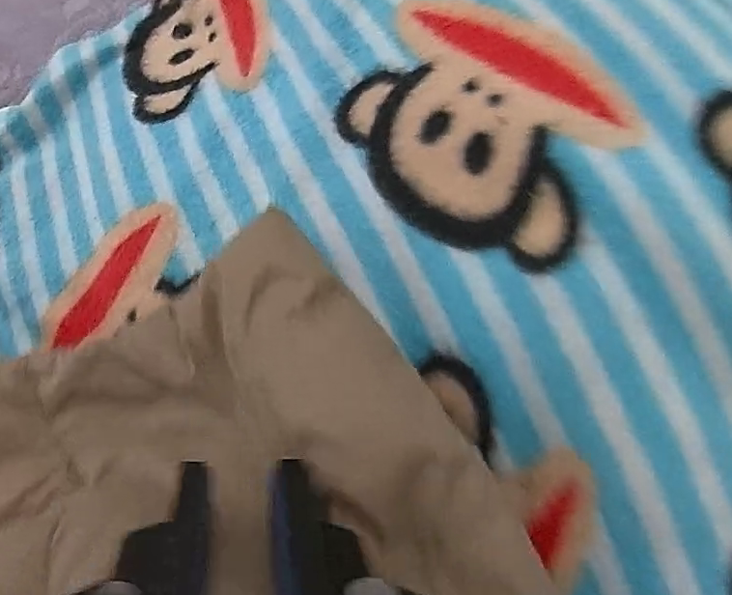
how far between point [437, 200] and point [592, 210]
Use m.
0.042 m

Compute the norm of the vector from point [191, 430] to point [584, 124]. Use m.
0.123 m

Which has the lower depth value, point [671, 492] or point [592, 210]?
point [671, 492]

